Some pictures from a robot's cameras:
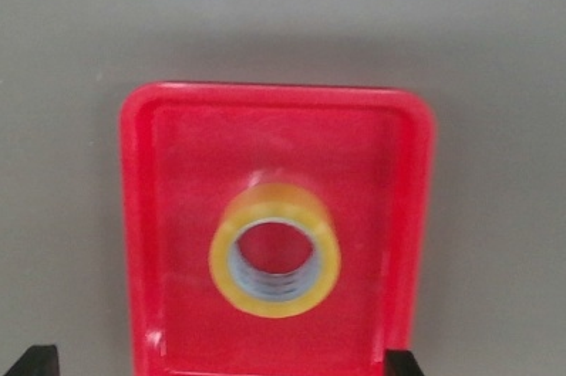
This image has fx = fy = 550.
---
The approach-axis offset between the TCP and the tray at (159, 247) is 14 in.
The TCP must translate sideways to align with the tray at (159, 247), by 3 in left.
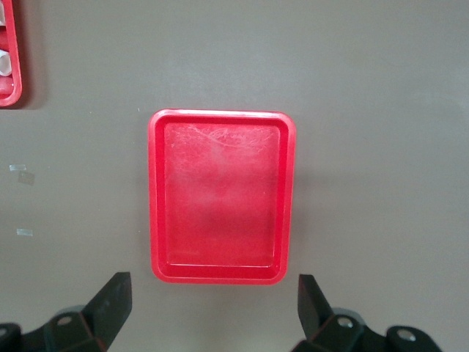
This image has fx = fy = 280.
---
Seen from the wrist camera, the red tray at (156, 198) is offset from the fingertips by 5 in left.
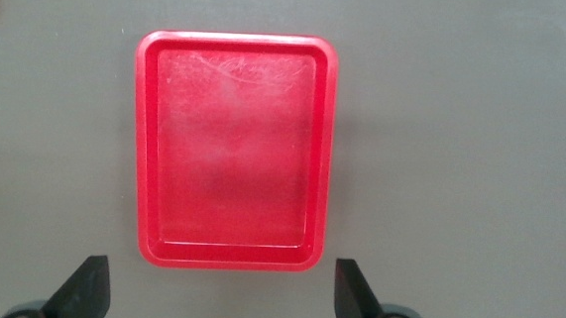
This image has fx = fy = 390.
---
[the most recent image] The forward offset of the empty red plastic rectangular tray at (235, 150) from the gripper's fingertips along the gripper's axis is 15 in.
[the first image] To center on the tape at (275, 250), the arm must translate right.
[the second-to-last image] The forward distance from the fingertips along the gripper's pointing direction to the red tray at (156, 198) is 14 in.
